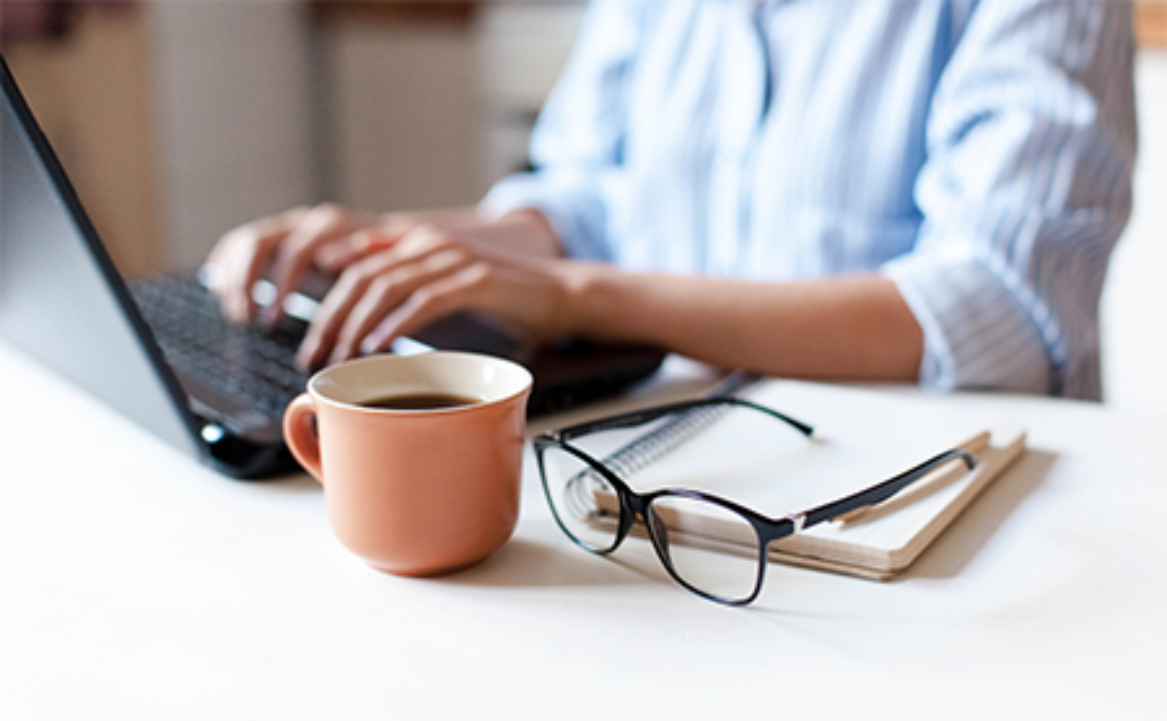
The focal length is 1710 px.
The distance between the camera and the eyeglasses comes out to 74 cm.
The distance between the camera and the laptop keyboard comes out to 99 cm.
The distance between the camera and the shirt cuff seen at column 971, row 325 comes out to 99 cm.
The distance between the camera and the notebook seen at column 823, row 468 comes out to 79 cm.
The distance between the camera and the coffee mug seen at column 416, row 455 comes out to 69 cm.
